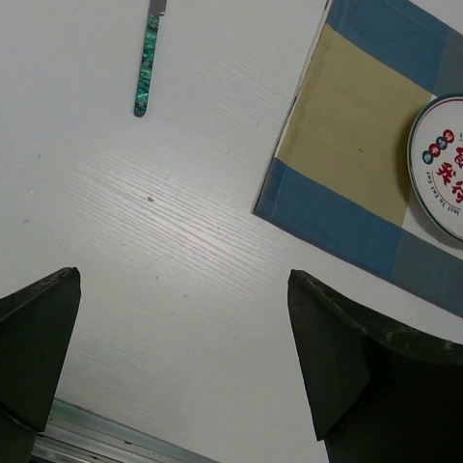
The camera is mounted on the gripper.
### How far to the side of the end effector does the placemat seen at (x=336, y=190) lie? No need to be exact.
Estimate: 17 centimeters to the right.

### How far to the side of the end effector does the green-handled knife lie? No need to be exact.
Estimate: 4 centimeters to the left.

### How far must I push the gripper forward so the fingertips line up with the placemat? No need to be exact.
Estimated 24 centimeters.

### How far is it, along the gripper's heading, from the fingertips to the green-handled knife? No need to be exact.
Estimated 34 centimeters.

